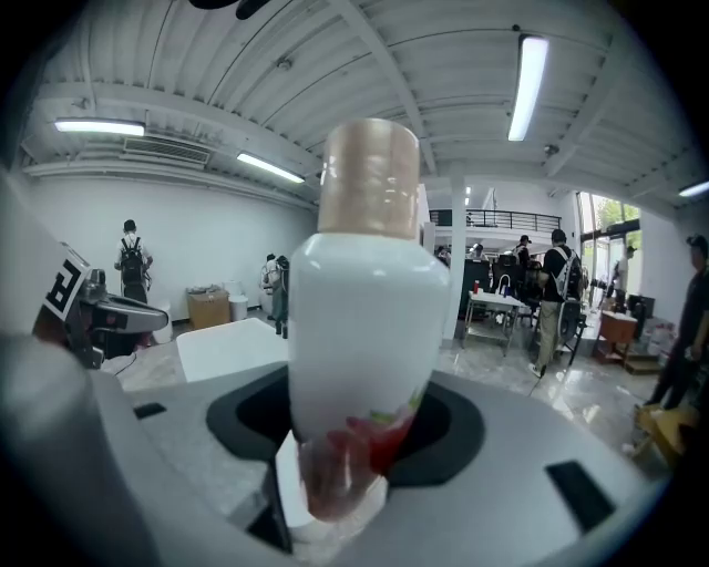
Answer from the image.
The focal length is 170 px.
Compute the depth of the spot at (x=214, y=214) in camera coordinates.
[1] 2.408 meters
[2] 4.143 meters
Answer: 1
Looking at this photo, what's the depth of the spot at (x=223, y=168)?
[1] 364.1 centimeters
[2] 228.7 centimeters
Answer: 2
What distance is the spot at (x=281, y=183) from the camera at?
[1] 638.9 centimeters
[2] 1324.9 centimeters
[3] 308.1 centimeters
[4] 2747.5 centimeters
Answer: 3
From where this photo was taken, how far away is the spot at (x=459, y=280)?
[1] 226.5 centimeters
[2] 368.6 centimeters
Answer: 1
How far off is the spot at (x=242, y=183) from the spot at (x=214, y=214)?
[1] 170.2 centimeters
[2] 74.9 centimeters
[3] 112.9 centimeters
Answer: 2
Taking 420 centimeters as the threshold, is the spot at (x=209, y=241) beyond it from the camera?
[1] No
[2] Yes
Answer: 1
